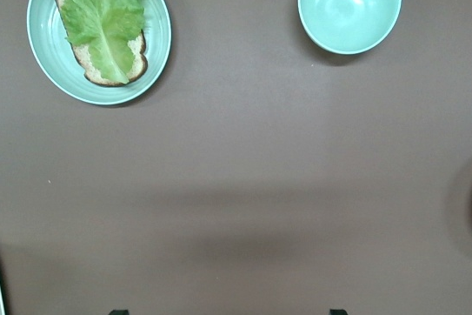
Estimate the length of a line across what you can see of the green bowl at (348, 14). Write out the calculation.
Real size ≈ 12.5 cm
Edges: (300, 15), (397, 15)
Apparent size = 397 - 300 = 97 px
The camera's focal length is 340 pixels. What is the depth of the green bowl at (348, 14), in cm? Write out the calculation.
Depth = focal length * real size / apparent size = 340 * 12.5 / 97 = 43.8 cm
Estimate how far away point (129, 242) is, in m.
0.549
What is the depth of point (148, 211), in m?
0.539
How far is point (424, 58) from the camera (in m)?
0.496
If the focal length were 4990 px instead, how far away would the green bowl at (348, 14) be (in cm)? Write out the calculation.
Depth = focal length * real size / apparent size = 4990 * 12.5 / 97 = 643.0 cm
